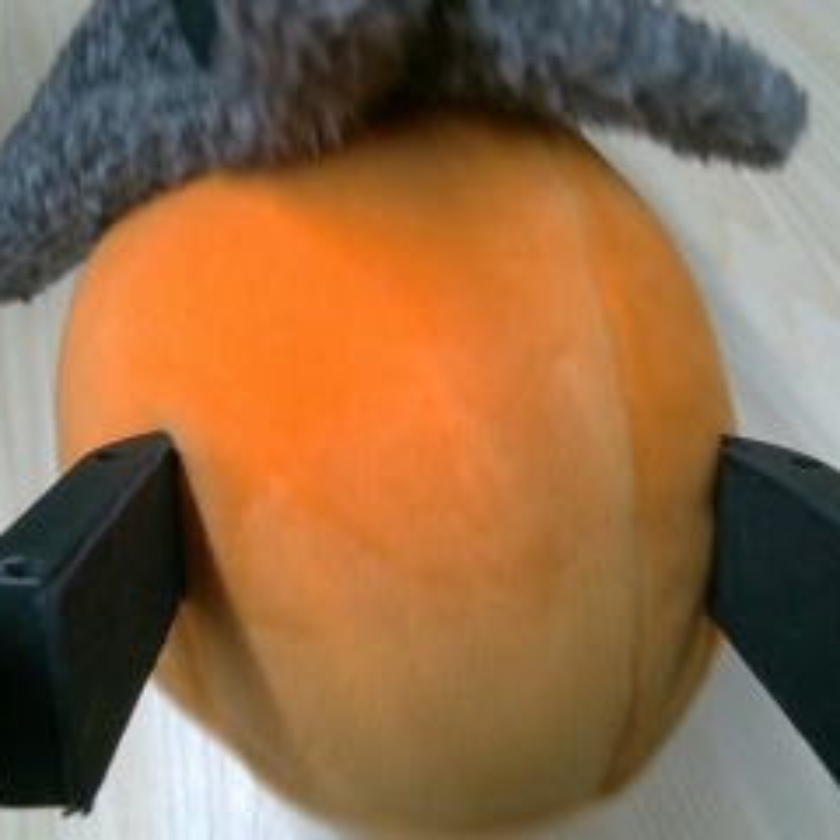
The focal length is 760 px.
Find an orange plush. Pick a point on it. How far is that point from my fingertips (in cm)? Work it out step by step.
Where the fingertips would meet: at (427, 464), depth ≈ 11.2 cm
Orange plush: at (397, 320), depth ≈ 8.5 cm
Forward = object depth - fingertip depth = 8.5 - 11.2 = -2.7 cm
Right of the fingertips ≈ -0.5 cm
Down from the fingertips ≈ -1.8 cm
Distance = √(forward² + right² + down²) = √((-2.7)² + (-0.5)² + (-1.8)²) = 3.3 cm
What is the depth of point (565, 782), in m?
0.09
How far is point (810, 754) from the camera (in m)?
0.16
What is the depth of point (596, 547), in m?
0.09
